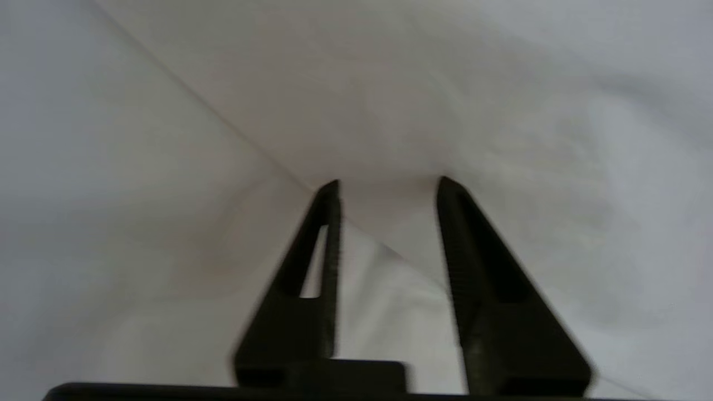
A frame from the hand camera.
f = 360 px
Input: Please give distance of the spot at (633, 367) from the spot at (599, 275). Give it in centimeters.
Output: A straight line from the spot at (633, 367) to the spot at (599, 275) would be 6.6 centimeters long.
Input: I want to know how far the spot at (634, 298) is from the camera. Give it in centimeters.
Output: In this image, the depth of the spot at (634, 298) is roughly 16.3 centimeters.
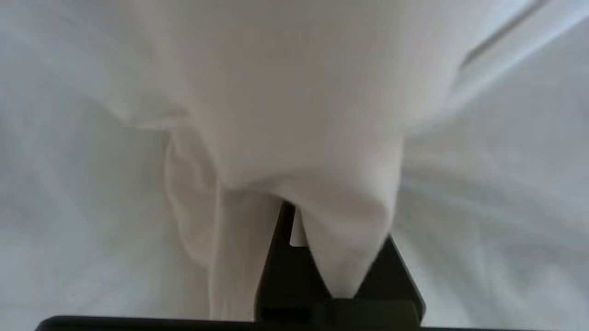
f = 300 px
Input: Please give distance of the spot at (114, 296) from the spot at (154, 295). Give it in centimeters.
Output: A straight line from the spot at (114, 296) to the spot at (154, 295) would be 1.6 centimeters long.
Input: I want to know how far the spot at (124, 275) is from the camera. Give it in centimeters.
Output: In this image, the depth of the spot at (124, 275) is roughly 12.1 centimeters.
